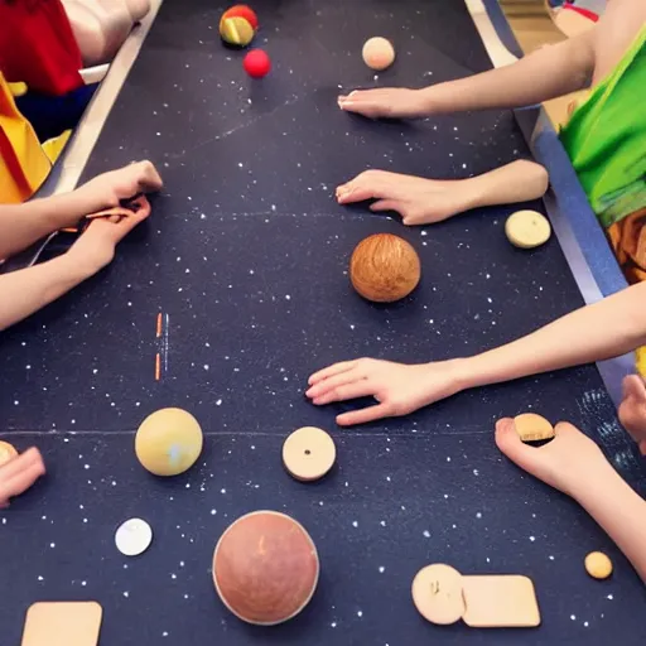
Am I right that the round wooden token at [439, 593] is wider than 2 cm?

Yes

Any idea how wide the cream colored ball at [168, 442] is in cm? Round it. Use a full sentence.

The cream colored ball at [168, 442] measures 6 cm across.

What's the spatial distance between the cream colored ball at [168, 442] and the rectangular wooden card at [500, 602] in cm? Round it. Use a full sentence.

Taking depth into account, the cream colored ball at [168, 442] and the rectangular wooden card at [500, 602] are 32 cm apart.

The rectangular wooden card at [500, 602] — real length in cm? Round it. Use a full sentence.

Measured end to end, the rectangular wooden card at [500, 602] is approximately 6 cm.

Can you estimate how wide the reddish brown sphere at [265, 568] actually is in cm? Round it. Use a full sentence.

The reddish brown sphere at [265, 568] has a width of 9 cm.

